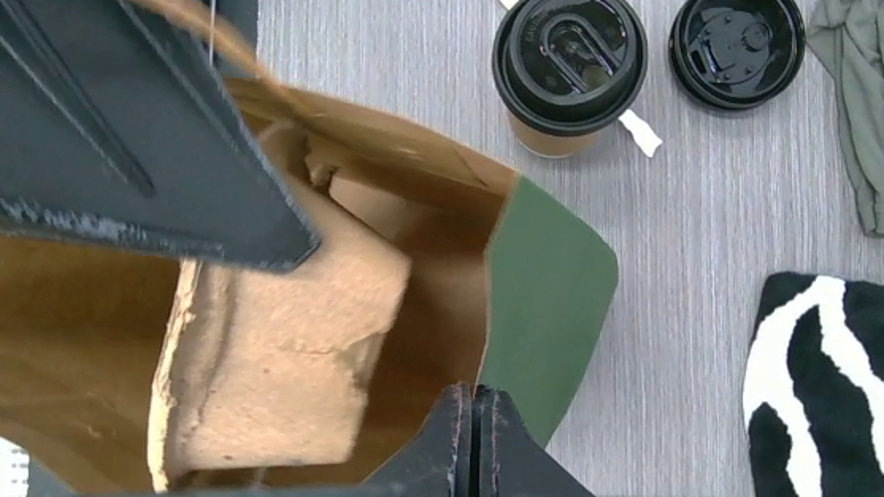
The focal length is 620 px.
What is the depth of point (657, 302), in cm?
44.2
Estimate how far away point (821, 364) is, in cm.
41.1
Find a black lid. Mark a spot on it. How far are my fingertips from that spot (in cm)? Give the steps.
Where the fingertips would meet: pixel (479, 406), depth ≈ 14.9 cm
Black lid: pixel (737, 42), depth ≈ 43.5 cm
Forward = object depth − fingertip depth = 43.5 − 14.9 = 28.6 cm
Right of the fingertips ≈ 17.6 cm
Down from the fingertips ≈ -22.2 cm
Total distance = √(forward² + right² + down²) = √(28.6² + 17.6² + (-22.2)²) = 40.3 cm
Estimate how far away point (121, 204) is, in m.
0.115
